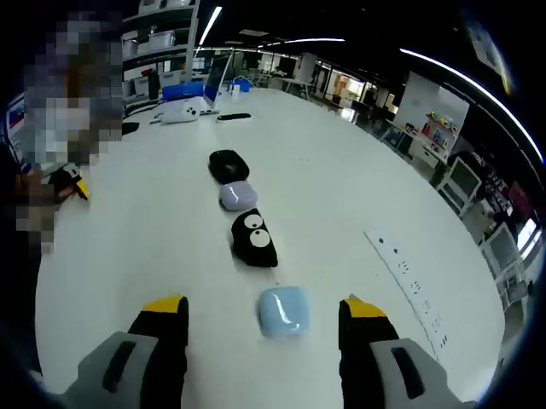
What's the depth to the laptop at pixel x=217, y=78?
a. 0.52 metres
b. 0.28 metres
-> a
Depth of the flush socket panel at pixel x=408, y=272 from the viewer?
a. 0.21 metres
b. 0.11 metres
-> a
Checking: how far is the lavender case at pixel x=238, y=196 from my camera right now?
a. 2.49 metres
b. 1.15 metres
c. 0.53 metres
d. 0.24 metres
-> d
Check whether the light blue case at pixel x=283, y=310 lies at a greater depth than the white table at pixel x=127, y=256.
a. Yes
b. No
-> b
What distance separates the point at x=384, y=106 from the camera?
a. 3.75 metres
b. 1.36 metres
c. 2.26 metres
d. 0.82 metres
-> a
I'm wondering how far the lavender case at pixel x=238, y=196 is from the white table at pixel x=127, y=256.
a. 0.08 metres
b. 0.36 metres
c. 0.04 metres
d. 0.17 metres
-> d
